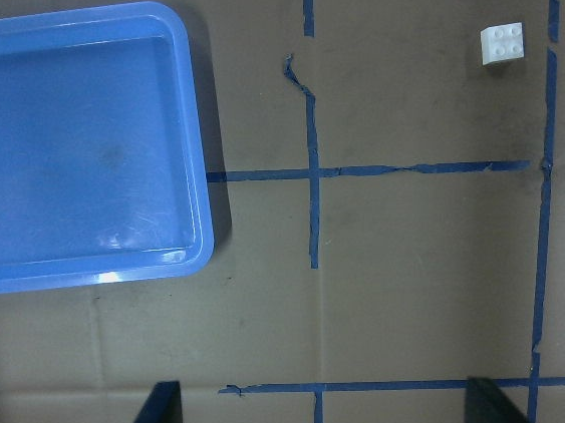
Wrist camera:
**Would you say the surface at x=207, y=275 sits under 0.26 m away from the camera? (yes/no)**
no

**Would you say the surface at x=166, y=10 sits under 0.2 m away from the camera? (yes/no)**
no

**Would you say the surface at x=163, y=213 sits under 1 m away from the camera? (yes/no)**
yes

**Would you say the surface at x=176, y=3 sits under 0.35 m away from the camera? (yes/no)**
no

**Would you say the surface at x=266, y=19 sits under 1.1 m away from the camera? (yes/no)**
yes

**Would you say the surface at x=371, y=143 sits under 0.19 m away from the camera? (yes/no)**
no

